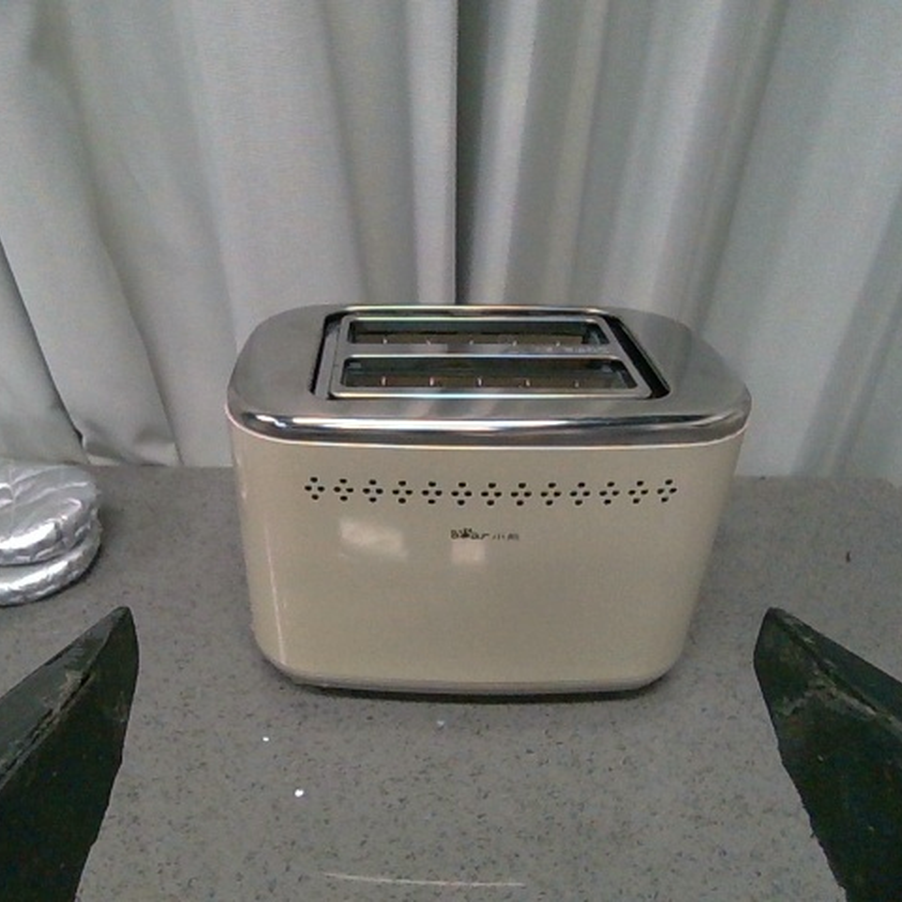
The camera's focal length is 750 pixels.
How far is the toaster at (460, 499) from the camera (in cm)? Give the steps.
Physical span ≈ 22.6 cm
Edge pixels: (238, 498), (723, 502)
Span in the image = sqrt((723 - 238)^2 + (502 - 498)^2) = 485 px
Distance = focal length * physical span / span in the image = 750 * 22.6 / 485 = 34.9 cm
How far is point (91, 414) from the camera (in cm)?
59.2
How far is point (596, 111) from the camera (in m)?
0.522
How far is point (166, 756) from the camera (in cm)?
38.5
